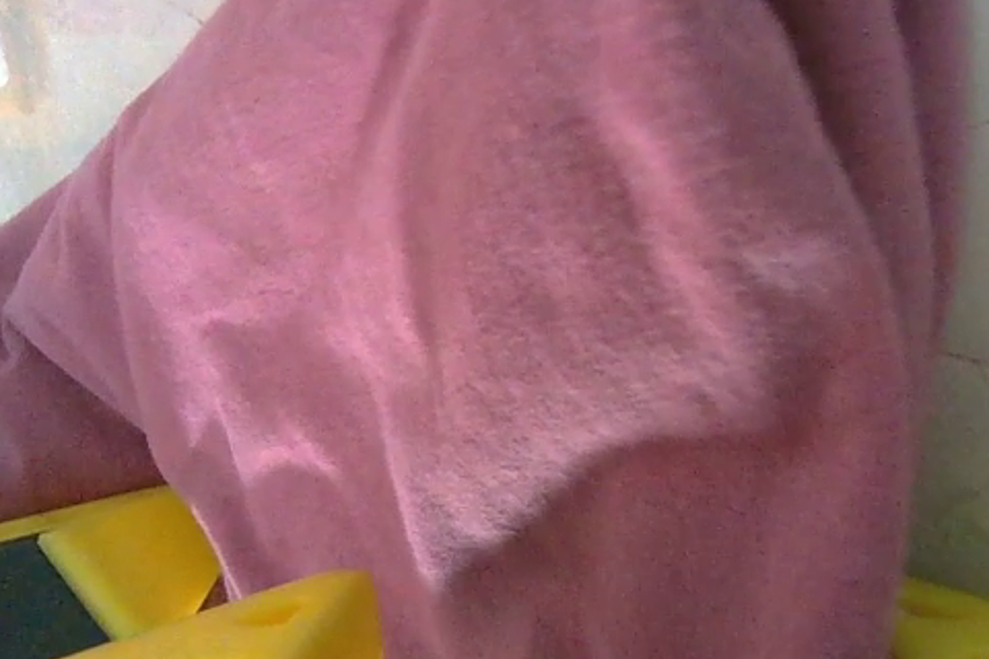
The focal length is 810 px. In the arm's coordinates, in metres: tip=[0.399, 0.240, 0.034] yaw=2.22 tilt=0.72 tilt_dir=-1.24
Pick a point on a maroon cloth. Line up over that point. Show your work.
Maroon cloth: at (505, 270)
Going straight down, the gripper lands at: (594, 610)
Gap right in the picture ~ -0.008 m
Gap up in the picture ~ 0.040 m
Picture right, in the arm's axes = (cos(yaw), sin(yaw)) = (cos(2.22), sin(2.22)) = (-0.605, 0.797)
Picture up, in the arm's axes = (-sin(yaw), cos(yaw)) = (-0.797, -0.605)
Move = gap right * picture right + gap up * picture up = -0.008 * (-0.605, 0.797) + 0.040 * (-0.797, -0.605) = (-0.027, -0.031) m
New position = tip + move = (0.399, 0.240) + (-0.027, -0.031) = (0.372, 0.209) m
Length of the move = sqrt((-0.027)**2 + (-0.031)**2) = 0.041 m
Lined up before the move (within 0.02 m)? 0.041 >= 0.02, so no
